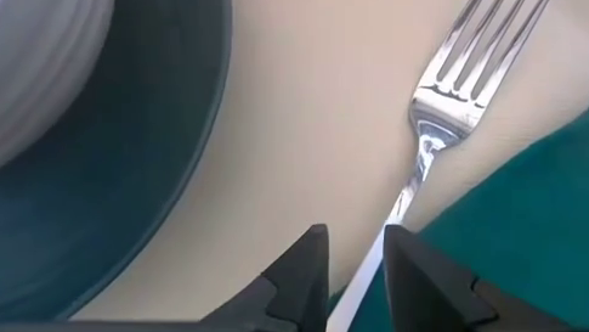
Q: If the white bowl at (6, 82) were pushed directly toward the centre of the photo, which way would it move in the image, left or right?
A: Right
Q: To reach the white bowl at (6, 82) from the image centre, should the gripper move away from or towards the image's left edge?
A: Towards
